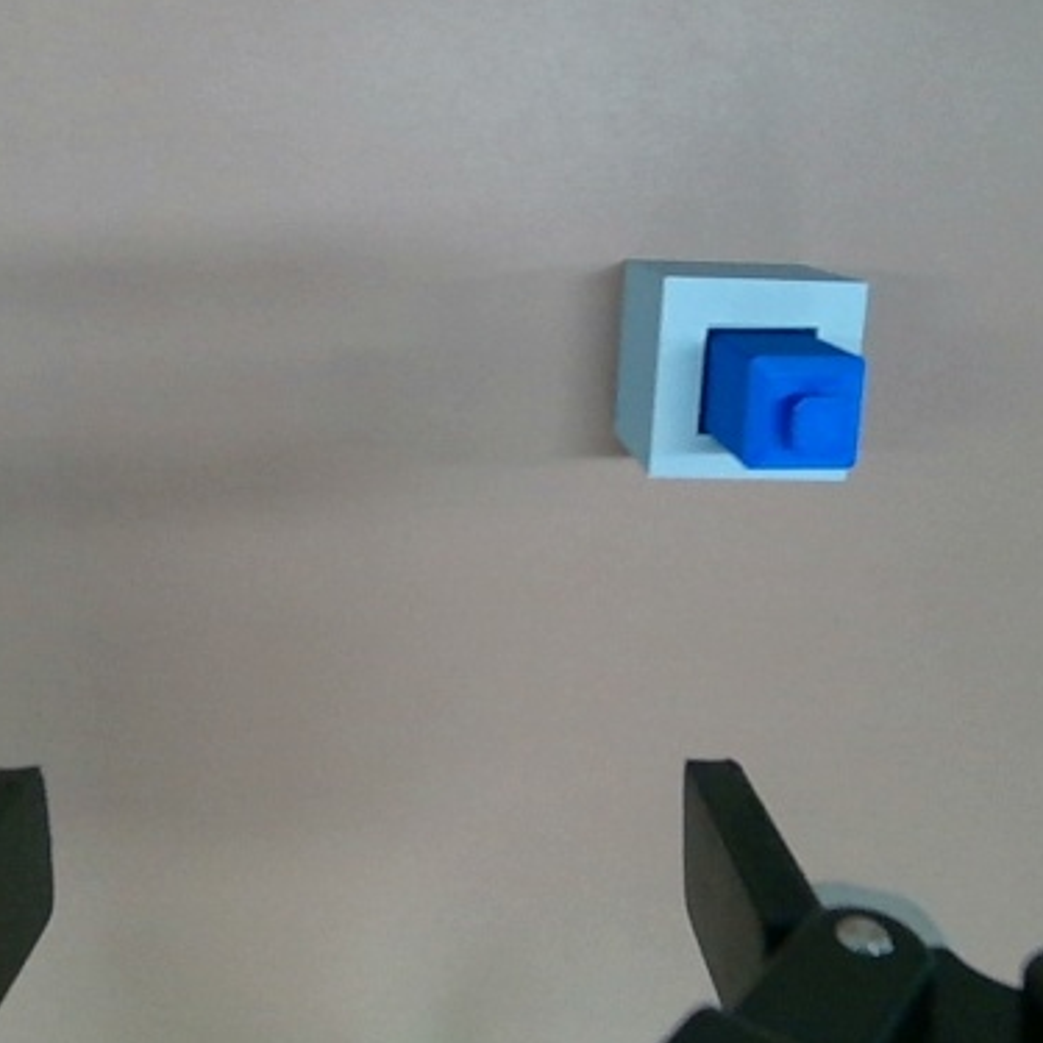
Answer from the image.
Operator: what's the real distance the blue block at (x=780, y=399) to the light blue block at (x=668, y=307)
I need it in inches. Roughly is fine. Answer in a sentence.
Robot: The segment joining the blue block at (x=780, y=399) and the light blue block at (x=668, y=307) has a length of 3 inches.
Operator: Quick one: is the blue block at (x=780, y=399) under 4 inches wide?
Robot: yep
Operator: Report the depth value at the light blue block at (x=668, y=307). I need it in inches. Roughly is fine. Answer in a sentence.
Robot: The depth at the light blue block at (x=668, y=307) is 18 inches.
